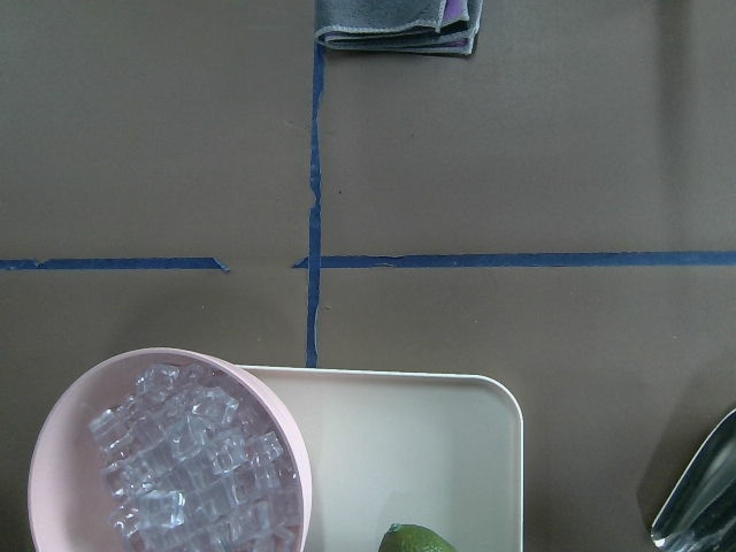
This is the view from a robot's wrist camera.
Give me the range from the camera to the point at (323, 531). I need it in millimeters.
424 mm
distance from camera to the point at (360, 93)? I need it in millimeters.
443 mm
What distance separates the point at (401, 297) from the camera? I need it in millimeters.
426 mm
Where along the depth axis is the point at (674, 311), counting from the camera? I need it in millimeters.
383 mm
